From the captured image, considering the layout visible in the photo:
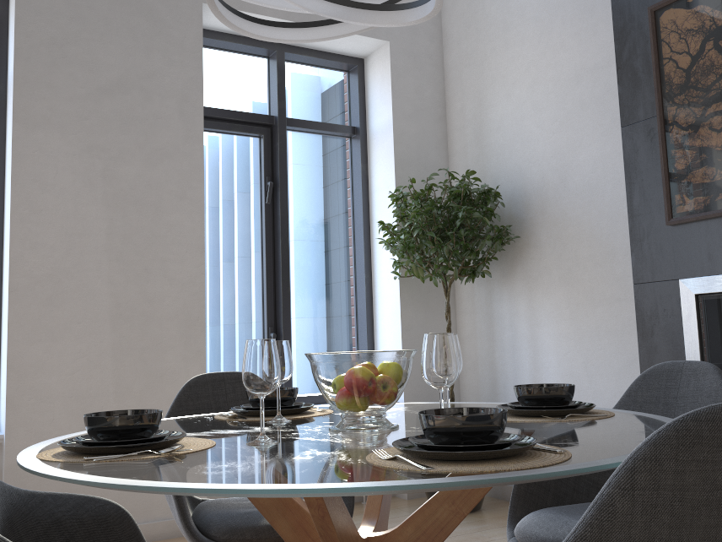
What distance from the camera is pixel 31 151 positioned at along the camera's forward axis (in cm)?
382

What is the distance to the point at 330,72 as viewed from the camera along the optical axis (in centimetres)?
531

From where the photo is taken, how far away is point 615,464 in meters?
1.20

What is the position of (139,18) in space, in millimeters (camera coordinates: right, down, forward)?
(-1242, -1412, 4170)

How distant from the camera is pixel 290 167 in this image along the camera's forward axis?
5.07 metres

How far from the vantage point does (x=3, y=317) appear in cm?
388

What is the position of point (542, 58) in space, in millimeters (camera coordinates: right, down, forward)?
(1075, -1255, 4387)

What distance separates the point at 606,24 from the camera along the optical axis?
3.97 m

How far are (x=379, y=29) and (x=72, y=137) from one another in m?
2.15

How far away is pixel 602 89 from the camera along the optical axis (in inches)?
157

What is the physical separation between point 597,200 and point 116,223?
8.47 feet

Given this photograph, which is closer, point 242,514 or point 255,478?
point 255,478

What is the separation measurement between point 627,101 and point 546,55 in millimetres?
1039

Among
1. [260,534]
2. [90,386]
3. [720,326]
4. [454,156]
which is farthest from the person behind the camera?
[454,156]

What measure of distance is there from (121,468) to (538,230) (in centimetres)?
345

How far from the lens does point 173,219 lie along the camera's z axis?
4155 millimetres

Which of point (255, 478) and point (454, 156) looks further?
point (454, 156)

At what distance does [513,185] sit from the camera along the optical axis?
15.1 ft

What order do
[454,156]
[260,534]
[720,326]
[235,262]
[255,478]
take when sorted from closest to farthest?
1. [255,478]
2. [260,534]
3. [720,326]
4. [235,262]
5. [454,156]

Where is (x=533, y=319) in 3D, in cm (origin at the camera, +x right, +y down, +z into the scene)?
(102, 29, 442)

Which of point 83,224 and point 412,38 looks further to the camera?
point 412,38

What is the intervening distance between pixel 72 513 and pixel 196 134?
2.85 m

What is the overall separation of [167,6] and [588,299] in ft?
9.46
